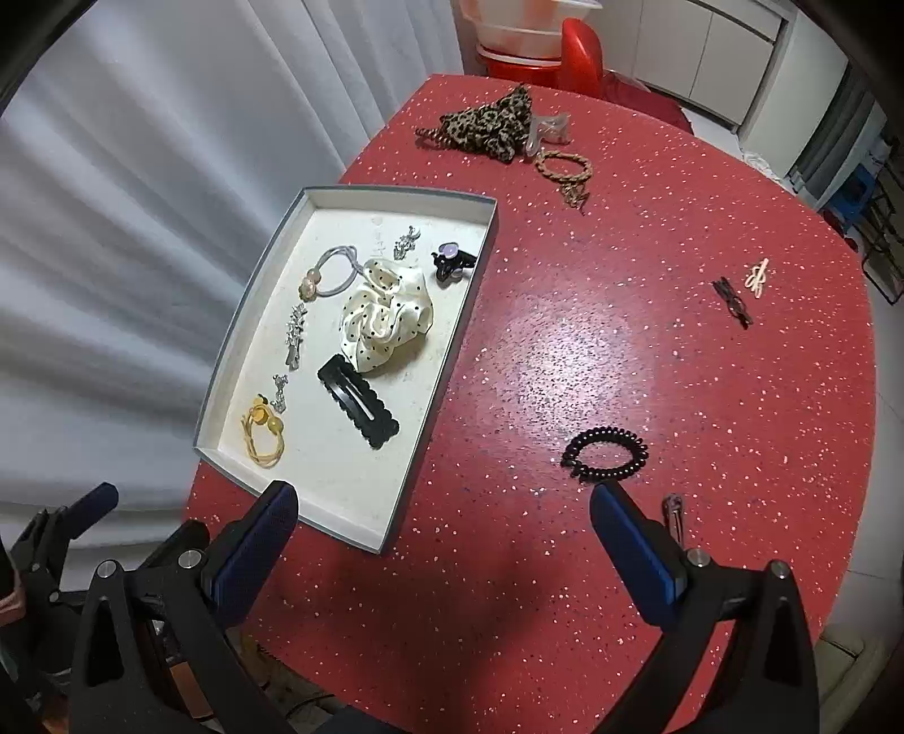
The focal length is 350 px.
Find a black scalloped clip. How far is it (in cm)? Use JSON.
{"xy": [358, 401], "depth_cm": 26.8}
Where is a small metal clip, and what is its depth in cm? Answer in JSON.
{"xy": [674, 514], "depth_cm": 21.9}
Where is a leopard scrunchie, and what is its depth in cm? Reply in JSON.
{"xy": [491, 127], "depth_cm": 27.9}
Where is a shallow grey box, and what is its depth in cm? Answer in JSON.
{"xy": [452, 339], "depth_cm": 24.3}
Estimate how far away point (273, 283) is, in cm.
31.0
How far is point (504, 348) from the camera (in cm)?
26.8
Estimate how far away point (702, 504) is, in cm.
21.7
